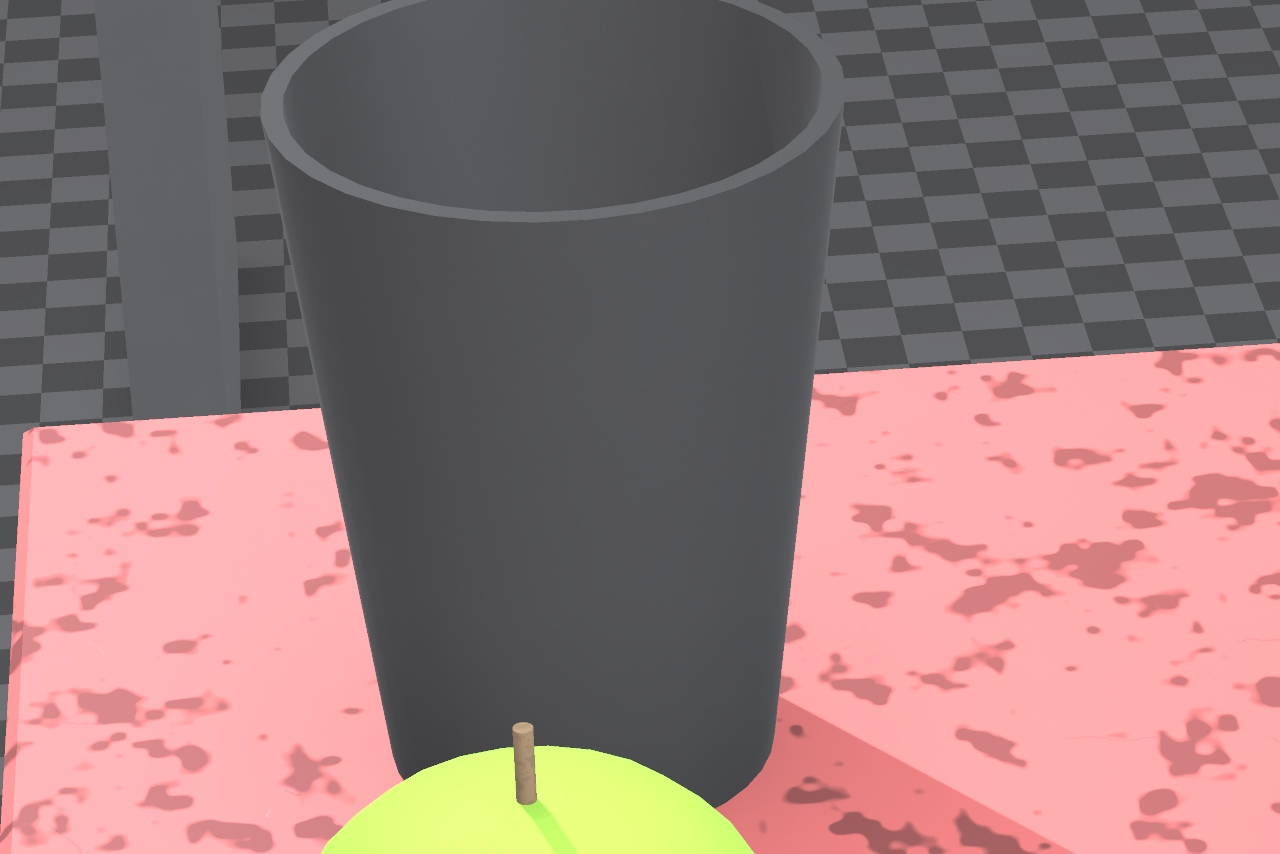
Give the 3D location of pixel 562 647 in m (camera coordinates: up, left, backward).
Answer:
(-0.030, 0.011, -0.696)

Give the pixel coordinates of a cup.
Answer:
[566,358]

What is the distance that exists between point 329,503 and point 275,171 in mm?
128

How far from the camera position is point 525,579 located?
0.69 m

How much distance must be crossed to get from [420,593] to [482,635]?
10 mm

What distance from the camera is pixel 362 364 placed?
0.68 m

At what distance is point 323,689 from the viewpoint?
754 millimetres

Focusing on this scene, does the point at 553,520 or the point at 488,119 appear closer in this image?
the point at 553,520

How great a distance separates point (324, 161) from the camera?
0.71 meters

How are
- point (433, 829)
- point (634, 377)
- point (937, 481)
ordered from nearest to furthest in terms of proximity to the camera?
point (433, 829) → point (634, 377) → point (937, 481)

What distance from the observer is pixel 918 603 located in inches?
30.32

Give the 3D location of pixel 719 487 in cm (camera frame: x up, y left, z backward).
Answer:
(-0.8, -1.1, -69.0)

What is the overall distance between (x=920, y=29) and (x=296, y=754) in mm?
2433

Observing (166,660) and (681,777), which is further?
(166,660)

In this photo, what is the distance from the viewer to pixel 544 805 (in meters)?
0.61

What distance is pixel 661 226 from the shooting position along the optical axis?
660 millimetres

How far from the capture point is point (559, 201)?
0.73 metres

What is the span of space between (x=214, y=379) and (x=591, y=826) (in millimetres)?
1859
